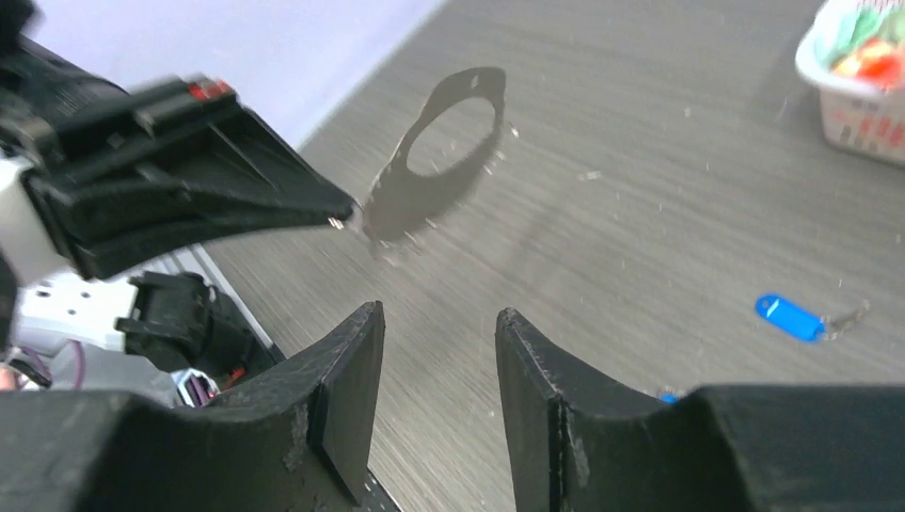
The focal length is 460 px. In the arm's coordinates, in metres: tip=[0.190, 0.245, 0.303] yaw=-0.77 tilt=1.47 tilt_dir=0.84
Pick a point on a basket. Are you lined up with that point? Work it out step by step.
Basket: at (862, 111)
Spot straight below the gripper: (572, 467)
Error right in the image ~ 0.269 m
Error up in the image ~ 0.226 m
Image right, in the arm's axes = (cos(yaw), sin(yaw)) = (cos(-0.77), sin(-0.77)) = (0.718, -0.696)
Image up, in the arm's axes = (-sin(yaw), cos(yaw)) = (0.696, 0.718)
Move = error right * image right + error up * image up = 0.269 * (0.718, -0.696) + 0.226 * (0.696, 0.718) = (0.350, -0.025) m
Goal = tip + move = (0.190, 0.245) + (0.350, -0.025) = (0.540, 0.220) m
Length of the move = sqrt(0.350**2 + (-0.025)**2) = 0.351 m
Lined up (within 0.02 m)? 0.351 >= 0.02, so no
